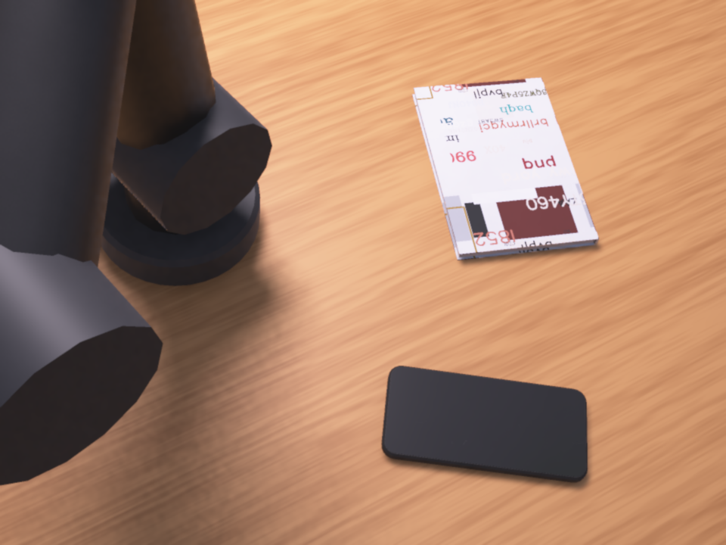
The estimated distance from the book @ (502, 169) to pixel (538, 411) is 22.1 cm.
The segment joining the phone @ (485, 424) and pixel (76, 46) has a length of 42.2 cm.
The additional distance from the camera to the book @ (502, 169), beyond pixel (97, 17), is 40.7 cm.
